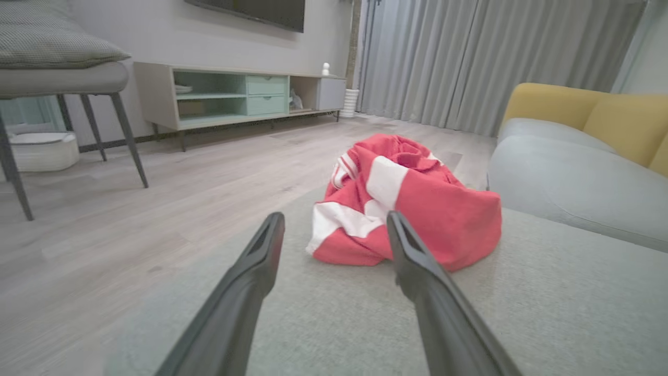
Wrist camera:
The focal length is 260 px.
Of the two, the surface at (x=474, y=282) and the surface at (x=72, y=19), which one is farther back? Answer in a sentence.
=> Comparing how far the surface at (x=474, y=282) and the surface at (x=72, y=19) are from the camera, the farther is the surface at (x=72, y=19).
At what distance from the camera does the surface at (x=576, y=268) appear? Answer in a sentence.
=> The surface at (x=576, y=268) lies at roughly 27.6 centimeters from the camera.
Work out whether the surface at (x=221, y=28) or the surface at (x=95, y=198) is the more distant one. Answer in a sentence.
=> Given the surface at (x=221, y=28) and the surface at (x=95, y=198), the farther one from the lens is the surface at (x=221, y=28).
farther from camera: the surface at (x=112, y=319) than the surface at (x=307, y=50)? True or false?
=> false
